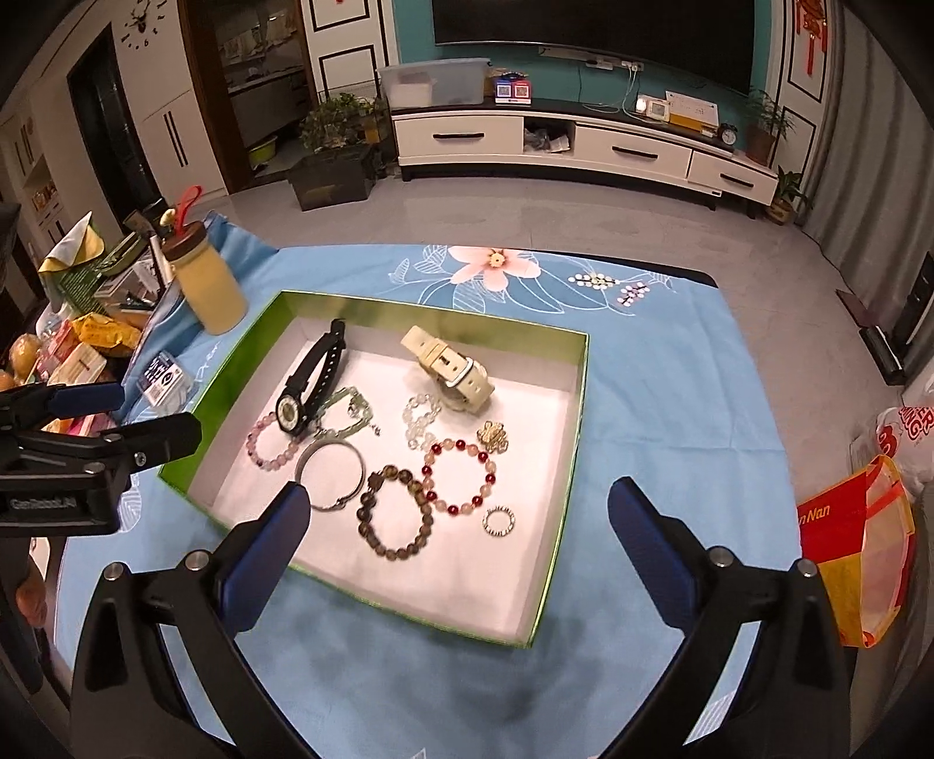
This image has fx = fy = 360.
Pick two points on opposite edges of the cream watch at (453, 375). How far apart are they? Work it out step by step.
Physical span ≈ 7.8 cm
Endpoints: (404, 337), (485, 401)
Apparent span = √((485 − 404)² + (401 − 337)²) = 103 px
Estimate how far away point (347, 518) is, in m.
0.243
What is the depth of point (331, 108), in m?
1.339
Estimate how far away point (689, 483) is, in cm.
23.8
